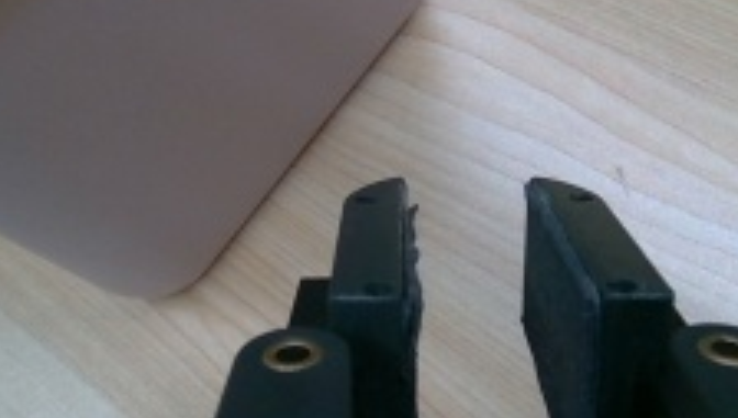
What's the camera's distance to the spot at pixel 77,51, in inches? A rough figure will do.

5 in

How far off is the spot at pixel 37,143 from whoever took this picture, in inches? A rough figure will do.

6 in

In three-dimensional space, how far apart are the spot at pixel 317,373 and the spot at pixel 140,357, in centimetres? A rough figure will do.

16 cm

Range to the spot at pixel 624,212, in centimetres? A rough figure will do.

21 cm

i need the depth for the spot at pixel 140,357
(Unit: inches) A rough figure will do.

8 in

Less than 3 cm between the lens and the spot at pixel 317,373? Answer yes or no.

no

